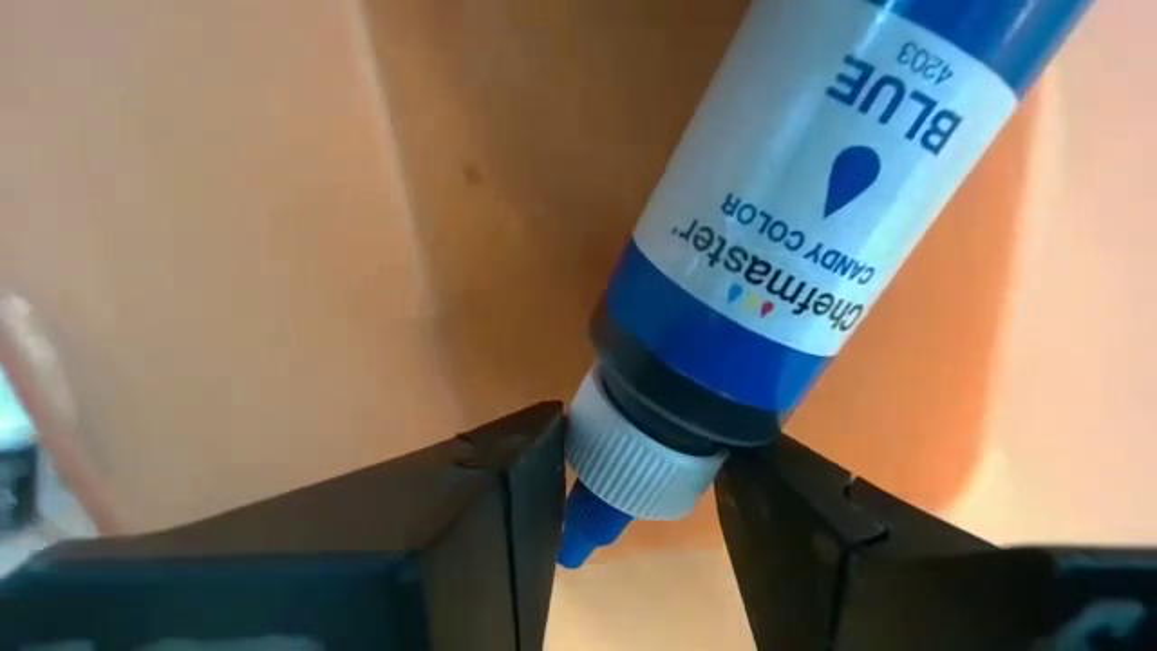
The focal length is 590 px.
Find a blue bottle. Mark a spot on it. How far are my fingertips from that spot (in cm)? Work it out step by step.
Where the fingertips would meet: pixel (647, 426), depth ≈ 10.9 cm
Blue bottle: pixel (865, 93), depth ≈ 6.2 cm
Forward = object depth - fingertip depth = 6.2 - 10.9 = -4.7 cm
Right of the fingertips ≈ 1.9 cm
Down from the fingertips ≈ -4.3 cm
Distance = √(forward² + right² + down²) = √((-4.7)² + 1.9² + (-4.3)²) = 6.6 cm
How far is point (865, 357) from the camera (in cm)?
11.5
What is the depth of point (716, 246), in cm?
7.1
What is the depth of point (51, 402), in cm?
12.0
